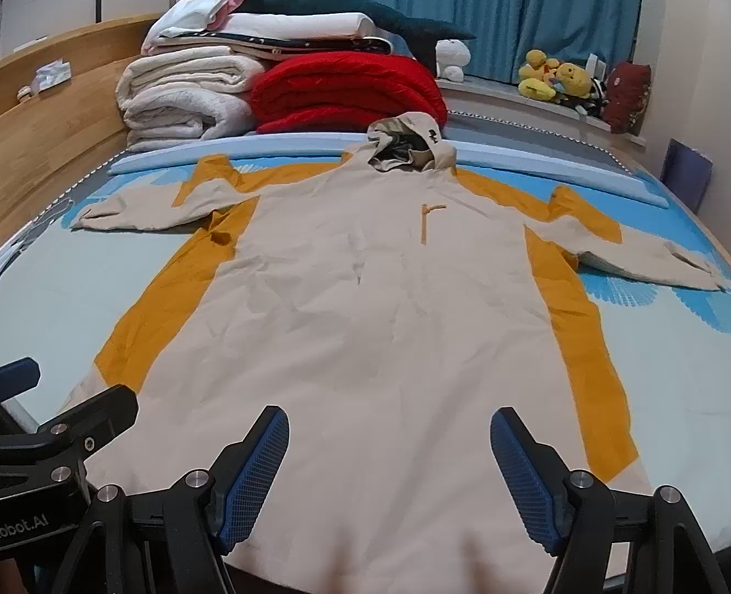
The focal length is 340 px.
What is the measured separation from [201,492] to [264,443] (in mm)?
28

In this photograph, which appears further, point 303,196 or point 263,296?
point 303,196

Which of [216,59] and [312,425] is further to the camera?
[216,59]

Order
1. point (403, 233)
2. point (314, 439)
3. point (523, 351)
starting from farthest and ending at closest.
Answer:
point (403, 233)
point (523, 351)
point (314, 439)

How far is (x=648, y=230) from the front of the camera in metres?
0.604

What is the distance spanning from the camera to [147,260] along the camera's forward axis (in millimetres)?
467

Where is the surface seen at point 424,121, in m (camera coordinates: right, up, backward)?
(0.142, 0.447, -0.768)

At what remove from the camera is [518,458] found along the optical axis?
82mm

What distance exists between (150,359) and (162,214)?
1.232 feet

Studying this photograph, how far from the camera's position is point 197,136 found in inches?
34.74

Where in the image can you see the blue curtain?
[496,4]

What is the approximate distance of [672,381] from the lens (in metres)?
0.293

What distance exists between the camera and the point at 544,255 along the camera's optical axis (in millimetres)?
448

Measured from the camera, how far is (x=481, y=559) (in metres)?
0.178

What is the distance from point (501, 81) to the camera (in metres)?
1.562

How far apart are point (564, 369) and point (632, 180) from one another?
97.0cm

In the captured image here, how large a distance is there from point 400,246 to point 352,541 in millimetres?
367

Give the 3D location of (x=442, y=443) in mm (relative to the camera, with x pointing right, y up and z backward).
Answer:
(62, -119, -254)
